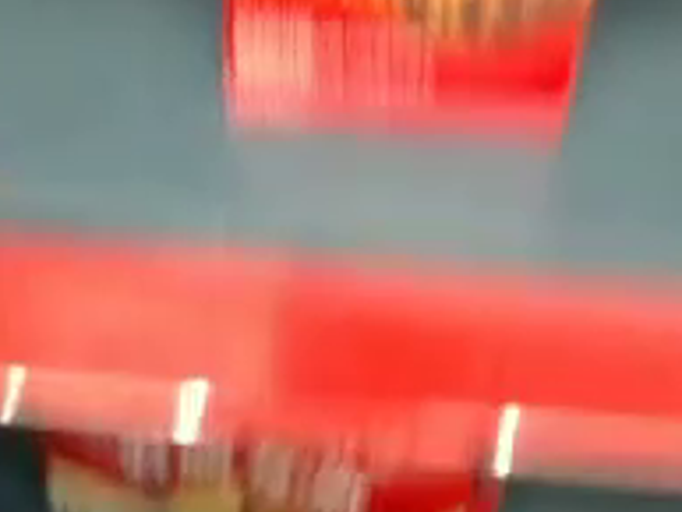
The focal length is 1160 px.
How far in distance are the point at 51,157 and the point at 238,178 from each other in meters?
0.051

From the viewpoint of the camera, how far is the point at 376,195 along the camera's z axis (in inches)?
12.03

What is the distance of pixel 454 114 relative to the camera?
324 mm

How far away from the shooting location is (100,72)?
0.336m

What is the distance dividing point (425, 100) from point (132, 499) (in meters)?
0.397

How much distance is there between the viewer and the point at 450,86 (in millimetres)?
316

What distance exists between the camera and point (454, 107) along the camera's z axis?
32.1cm

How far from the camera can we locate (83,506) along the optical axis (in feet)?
2.164

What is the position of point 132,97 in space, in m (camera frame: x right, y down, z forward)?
(-0.060, -0.046, 0.329)

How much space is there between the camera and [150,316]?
11.36 inches

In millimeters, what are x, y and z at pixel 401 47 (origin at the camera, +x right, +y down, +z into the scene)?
(16, -56, 306)

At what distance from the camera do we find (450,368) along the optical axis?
28.9 cm

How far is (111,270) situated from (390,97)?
91 millimetres

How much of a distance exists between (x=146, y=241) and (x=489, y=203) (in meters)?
0.090

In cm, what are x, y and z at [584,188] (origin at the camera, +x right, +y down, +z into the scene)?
(6.6, -1.9, 31.2)

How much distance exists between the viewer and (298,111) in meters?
0.324

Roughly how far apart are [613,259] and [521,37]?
6.3 cm

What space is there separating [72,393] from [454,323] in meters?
0.098
